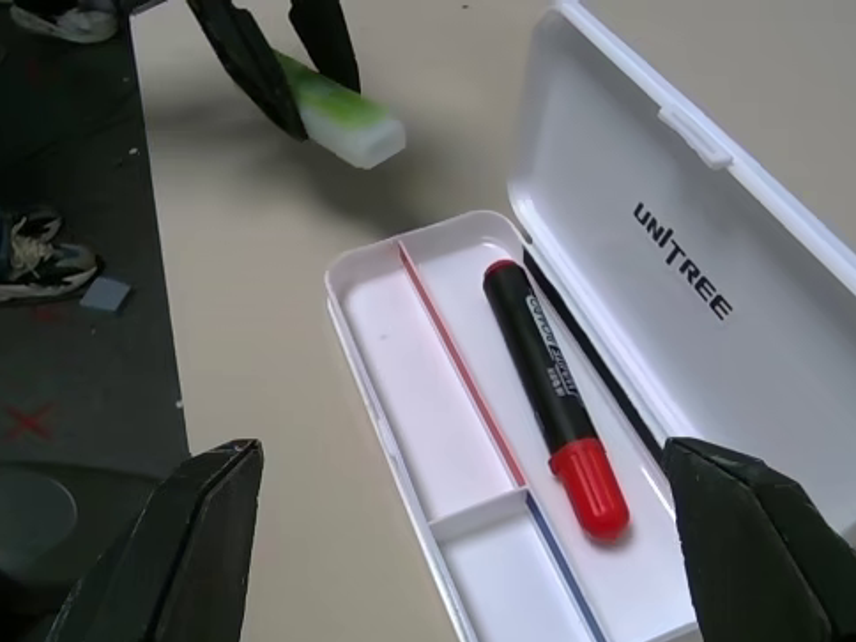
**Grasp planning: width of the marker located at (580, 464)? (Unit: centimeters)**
Looks like 1.6 cm.

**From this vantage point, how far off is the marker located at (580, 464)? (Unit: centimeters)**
That's 22.9 cm.

